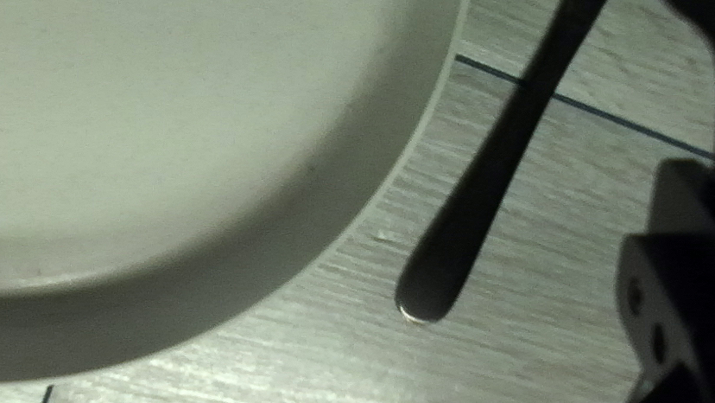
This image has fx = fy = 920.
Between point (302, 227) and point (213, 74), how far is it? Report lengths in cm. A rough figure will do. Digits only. 5
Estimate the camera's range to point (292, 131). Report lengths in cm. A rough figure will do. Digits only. 28
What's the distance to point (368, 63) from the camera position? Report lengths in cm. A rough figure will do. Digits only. 28
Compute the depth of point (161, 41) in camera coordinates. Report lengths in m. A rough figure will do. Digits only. 0.26
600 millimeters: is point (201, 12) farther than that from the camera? no
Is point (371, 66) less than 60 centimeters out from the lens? yes
